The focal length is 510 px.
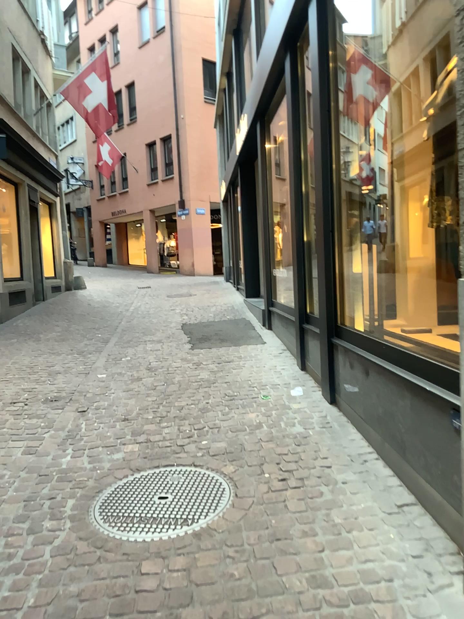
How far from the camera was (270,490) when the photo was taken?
258 centimetres

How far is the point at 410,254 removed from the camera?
3811 millimetres

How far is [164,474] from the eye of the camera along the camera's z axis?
287 centimetres

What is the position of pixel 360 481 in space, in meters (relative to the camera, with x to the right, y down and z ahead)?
(0.66, 0.91, 2.62)

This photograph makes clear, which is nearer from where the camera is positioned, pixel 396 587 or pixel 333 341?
pixel 396 587

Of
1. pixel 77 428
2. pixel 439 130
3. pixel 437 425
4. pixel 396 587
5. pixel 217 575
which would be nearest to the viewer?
pixel 396 587

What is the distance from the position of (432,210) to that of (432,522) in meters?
1.67

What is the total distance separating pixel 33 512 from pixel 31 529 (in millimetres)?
155

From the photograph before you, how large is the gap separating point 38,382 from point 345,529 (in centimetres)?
353

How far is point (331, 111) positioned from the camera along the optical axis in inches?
145

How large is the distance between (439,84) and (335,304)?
1.65 m

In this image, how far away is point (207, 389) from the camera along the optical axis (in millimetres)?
4398

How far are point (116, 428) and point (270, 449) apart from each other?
3.86ft

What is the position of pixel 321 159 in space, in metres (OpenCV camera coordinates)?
(0.66, -1.04, 3.74)

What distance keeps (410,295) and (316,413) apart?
1.13 meters

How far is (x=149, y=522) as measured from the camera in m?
2.38

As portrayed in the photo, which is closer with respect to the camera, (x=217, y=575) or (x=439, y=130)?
(x=217, y=575)

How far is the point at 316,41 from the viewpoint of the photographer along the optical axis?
3.63m

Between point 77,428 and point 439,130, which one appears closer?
point 439,130

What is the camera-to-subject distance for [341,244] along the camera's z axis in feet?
12.3

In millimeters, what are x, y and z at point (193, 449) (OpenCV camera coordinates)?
(-232, 908, 3168)

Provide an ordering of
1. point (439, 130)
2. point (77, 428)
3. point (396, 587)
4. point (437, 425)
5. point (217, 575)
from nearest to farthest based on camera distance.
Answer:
point (396, 587)
point (217, 575)
point (437, 425)
point (439, 130)
point (77, 428)

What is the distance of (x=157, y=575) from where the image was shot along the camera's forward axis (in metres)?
2.00
